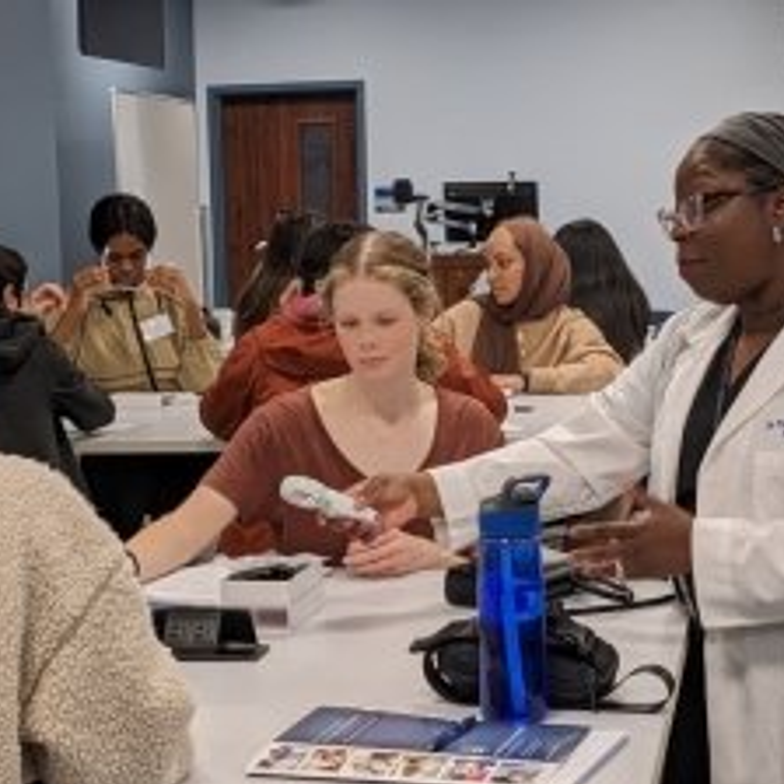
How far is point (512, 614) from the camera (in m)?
2.14
